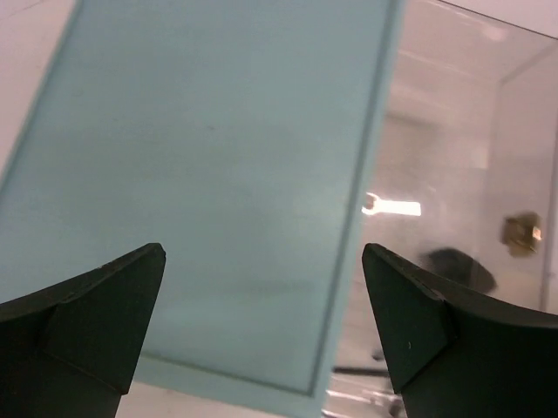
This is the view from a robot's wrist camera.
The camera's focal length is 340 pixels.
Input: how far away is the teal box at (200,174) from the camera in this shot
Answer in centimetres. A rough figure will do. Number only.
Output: 23
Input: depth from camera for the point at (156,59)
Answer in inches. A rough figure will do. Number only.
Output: 9
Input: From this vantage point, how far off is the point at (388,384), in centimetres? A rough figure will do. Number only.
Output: 36
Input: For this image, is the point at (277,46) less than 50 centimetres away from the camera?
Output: yes
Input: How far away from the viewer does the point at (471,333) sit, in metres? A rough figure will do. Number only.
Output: 0.07
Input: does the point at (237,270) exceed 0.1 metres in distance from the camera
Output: yes
